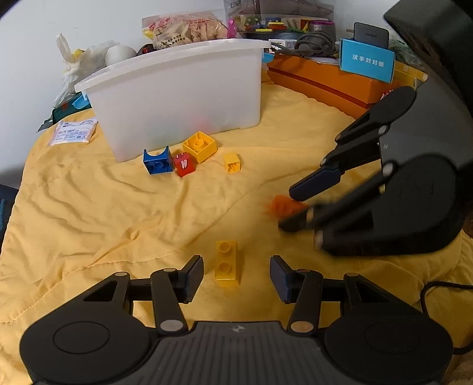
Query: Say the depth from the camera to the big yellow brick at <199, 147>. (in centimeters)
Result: 27.8 centimeters.
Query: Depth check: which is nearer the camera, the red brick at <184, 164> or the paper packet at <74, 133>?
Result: The red brick.
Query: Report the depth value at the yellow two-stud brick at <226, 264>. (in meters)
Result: 0.169 meters.
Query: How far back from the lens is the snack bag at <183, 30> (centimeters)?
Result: 46.0 centimeters.
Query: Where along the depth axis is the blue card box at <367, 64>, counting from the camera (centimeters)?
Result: 27.6 centimeters.
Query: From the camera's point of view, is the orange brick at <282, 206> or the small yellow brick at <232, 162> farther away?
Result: The small yellow brick.
